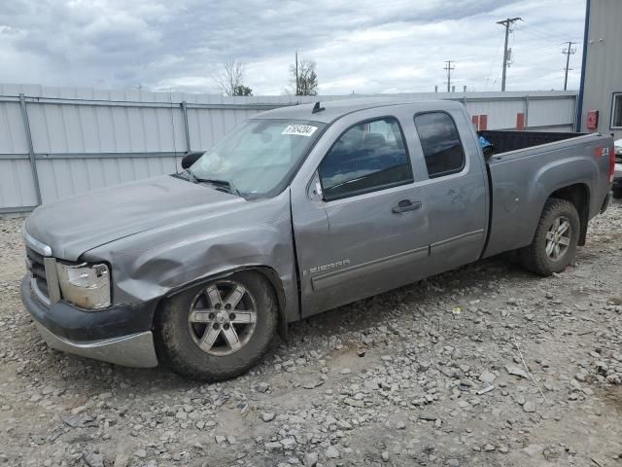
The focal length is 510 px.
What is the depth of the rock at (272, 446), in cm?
278.9
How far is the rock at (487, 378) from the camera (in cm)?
341.6
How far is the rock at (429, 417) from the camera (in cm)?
301.4
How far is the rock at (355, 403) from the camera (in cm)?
318.4
